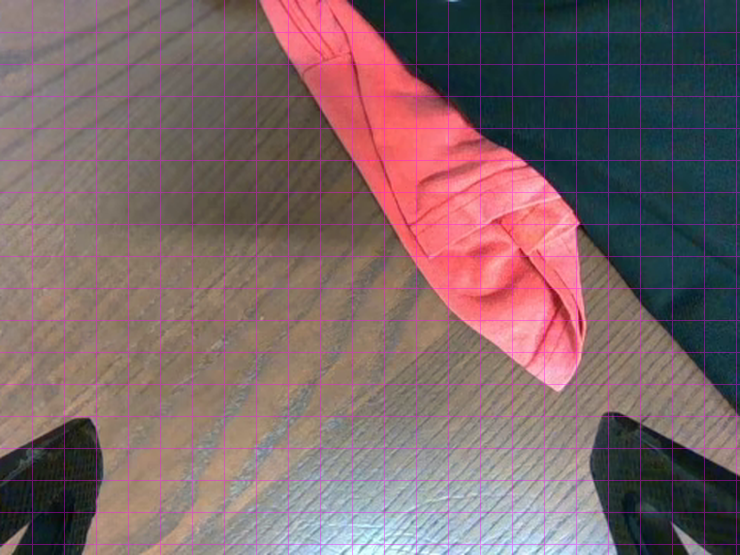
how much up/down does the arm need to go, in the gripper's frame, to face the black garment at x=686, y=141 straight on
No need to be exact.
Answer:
Up 33 mm.
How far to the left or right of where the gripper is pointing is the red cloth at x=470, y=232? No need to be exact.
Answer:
Right 54 mm.
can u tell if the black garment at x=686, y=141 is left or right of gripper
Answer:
Right.
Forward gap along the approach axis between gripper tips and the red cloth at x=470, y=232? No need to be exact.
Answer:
Roughly 131 mm.
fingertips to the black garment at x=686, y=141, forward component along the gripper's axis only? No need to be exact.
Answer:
Roughly 158 mm.
